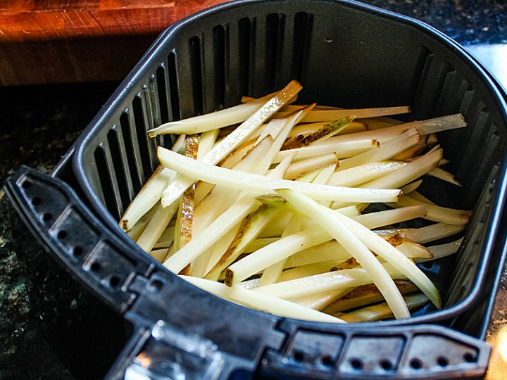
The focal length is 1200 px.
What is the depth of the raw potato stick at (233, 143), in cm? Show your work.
Opposite edges: (161, 202), (298, 82)
Physical size ≈ 9.4 cm
Size in the image = √((298 - 161)² + (202 - 82)²) = 182 px
Distance = focal length · physical size / size in the image = 1200 · 9.4 / 182 = 62.0 cm
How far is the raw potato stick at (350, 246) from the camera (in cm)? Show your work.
Opposite edges: (287, 189), (409, 317)
Physical size ≈ 8.3 cm
Size in the image = √((409 - 287)² + (317 - 189)²) = 177 px
Distance = focal length · physical size / size in the image = 1200 · 8.3 / 177 = 56.3 cm
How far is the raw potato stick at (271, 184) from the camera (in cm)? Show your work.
Opposite edges: (158, 159), (394, 200)
Physical size ≈ 11.7 cm
Size in the image = √((394 - 158)² + (200 - 159)²) = 240 px
Distance = focal length · physical size / size in the image = 1200 · 11.7 / 240 = 58.5 cm
